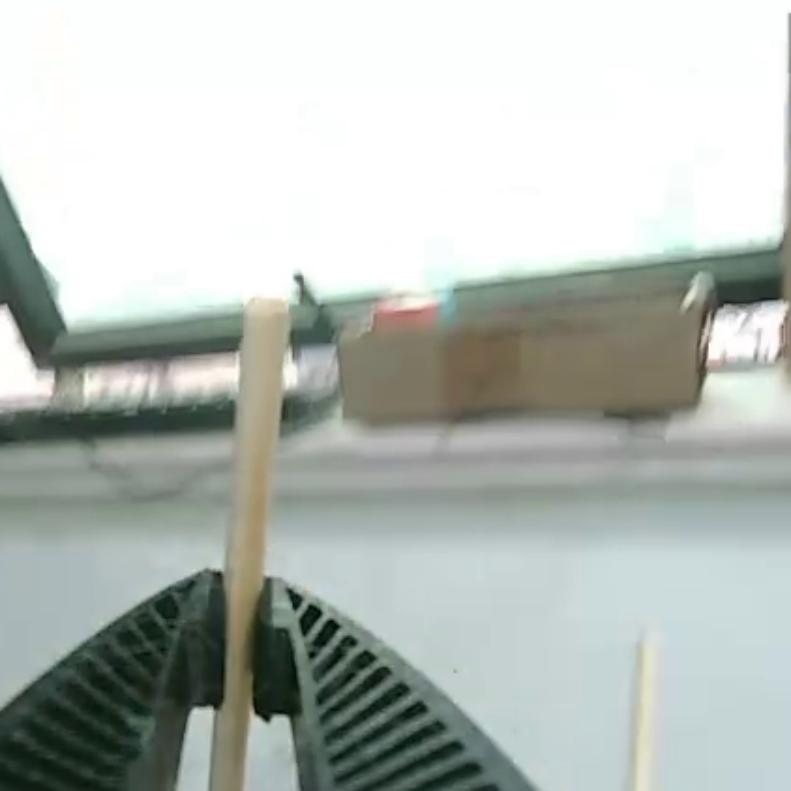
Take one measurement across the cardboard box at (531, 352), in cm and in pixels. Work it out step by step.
True size ≈ 17.9 cm
Edges: (339, 365), (704, 341)
Size in the image = √((704 − 339)² + (365 − 341)²) = 366 px
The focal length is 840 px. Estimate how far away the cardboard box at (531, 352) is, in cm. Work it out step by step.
Distance from the camera = focal length × true size / size in the image = 840 × 17.9 / 366 = 41.1 cm
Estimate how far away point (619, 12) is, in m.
0.63
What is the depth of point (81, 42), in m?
0.79
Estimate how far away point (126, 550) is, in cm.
56.9
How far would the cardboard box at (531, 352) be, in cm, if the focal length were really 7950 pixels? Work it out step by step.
Distance from the camera = focal length × true size / size in the image = 7950 × 17.9 / 366 = 388.8 cm
